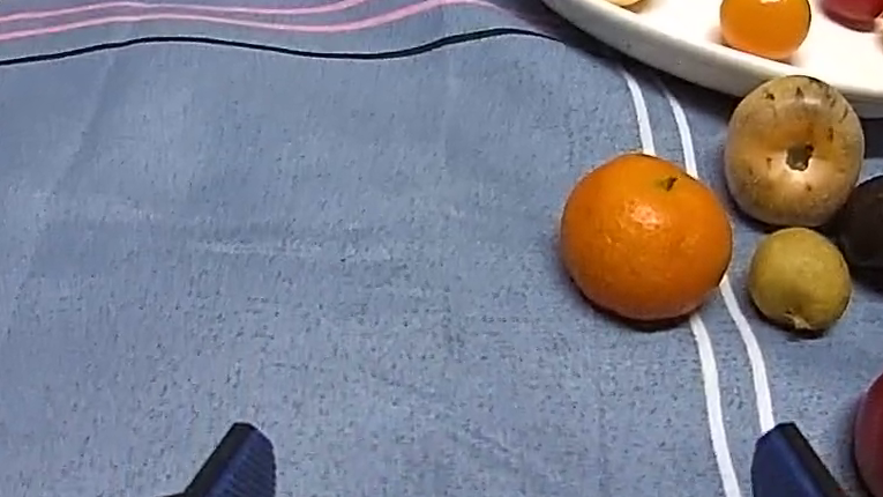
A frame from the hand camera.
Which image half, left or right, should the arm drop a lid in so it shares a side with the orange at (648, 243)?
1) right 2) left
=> 1
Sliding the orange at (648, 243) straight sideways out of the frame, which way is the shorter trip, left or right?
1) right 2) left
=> 1
